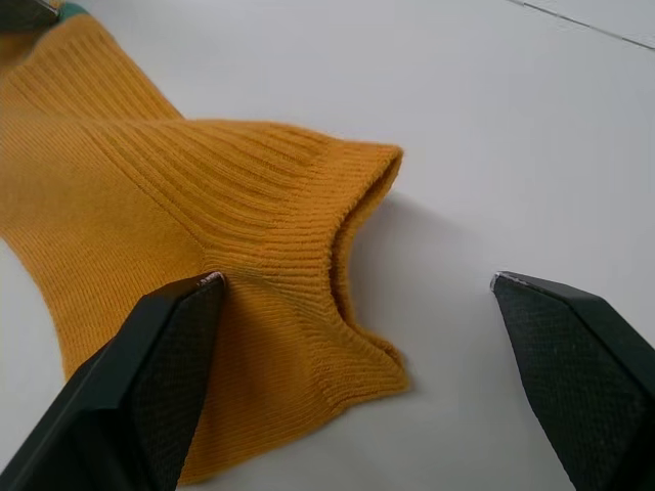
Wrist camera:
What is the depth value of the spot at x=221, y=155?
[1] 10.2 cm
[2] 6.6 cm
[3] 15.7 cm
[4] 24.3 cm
[1] 10.2 cm
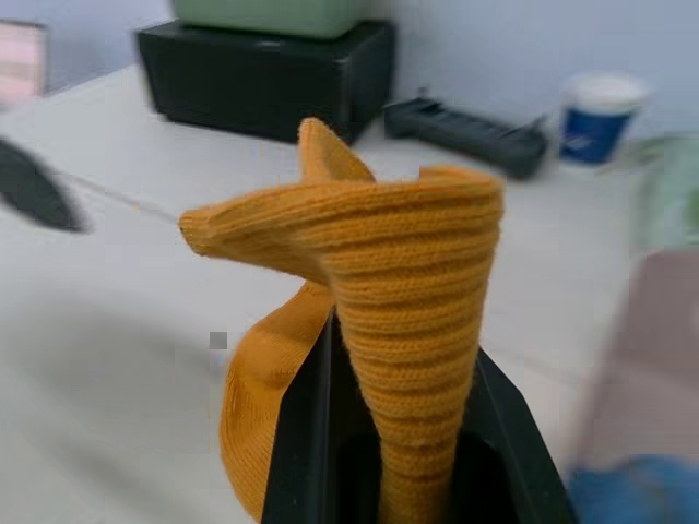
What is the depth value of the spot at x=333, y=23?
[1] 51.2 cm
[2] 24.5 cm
[1] 51.2 cm
